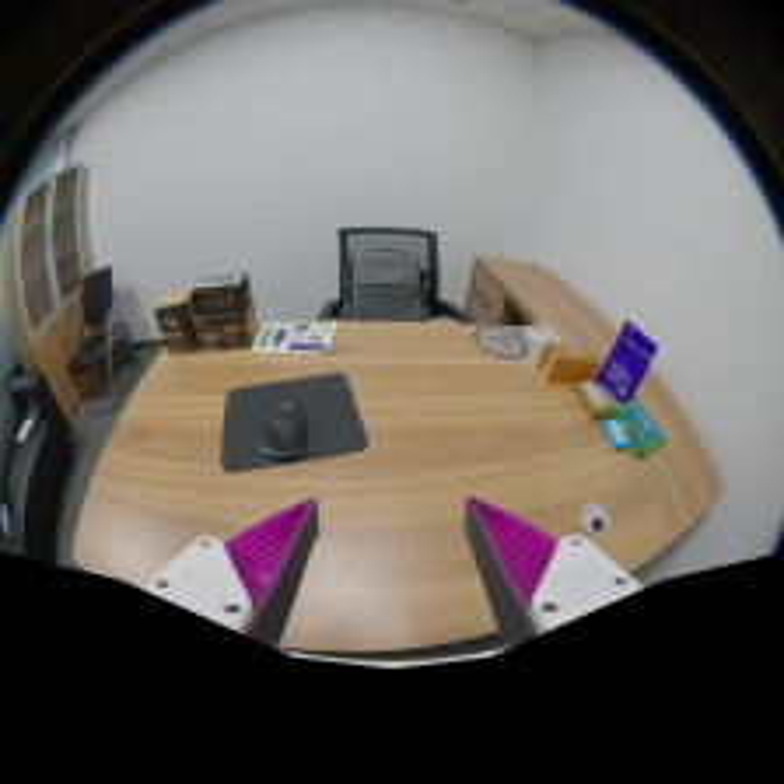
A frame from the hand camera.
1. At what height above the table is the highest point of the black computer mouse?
5.1cm.
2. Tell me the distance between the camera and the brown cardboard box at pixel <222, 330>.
63.8cm.
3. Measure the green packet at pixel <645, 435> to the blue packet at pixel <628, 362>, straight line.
20.0cm.
